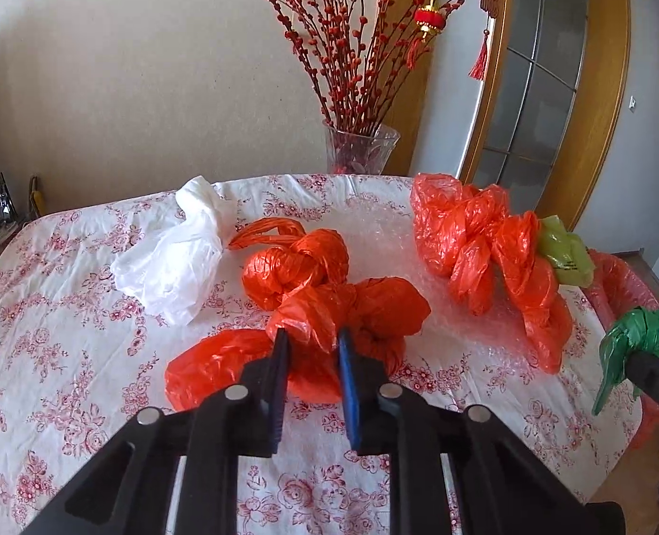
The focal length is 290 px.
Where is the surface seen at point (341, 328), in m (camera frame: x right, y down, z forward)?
(0.005, 0.026, 0.120)

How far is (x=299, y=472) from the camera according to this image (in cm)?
11.9

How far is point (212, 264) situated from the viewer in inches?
6.71

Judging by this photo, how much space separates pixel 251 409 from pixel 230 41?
709 millimetres

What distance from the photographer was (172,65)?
479 mm

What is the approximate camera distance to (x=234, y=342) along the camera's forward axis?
127 millimetres

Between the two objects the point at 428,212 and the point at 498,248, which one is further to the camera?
the point at 428,212

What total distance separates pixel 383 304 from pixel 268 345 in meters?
0.061

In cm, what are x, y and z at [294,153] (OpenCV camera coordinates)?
(-8.8, -29.5, 71.3)

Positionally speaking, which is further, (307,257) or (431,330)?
(431,330)

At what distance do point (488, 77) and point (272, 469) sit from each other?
96.6 cm

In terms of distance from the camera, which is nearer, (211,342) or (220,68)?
(211,342)

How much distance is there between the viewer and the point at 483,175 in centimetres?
125.2

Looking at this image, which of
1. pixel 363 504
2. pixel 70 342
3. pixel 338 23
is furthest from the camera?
pixel 338 23

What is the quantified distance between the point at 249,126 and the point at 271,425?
0.710 m

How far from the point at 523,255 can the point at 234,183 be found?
0.274 m

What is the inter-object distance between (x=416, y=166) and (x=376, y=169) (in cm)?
39.9

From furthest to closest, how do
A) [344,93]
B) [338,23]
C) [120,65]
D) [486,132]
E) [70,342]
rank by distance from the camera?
1. [486,132]
2. [120,65]
3. [344,93]
4. [338,23]
5. [70,342]

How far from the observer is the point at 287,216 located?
27.1cm

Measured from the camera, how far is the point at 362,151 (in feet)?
1.465

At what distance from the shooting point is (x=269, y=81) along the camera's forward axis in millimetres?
572

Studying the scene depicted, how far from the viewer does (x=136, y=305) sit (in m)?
0.178

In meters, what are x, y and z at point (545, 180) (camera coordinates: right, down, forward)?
(1.294, -0.509, 1.332)
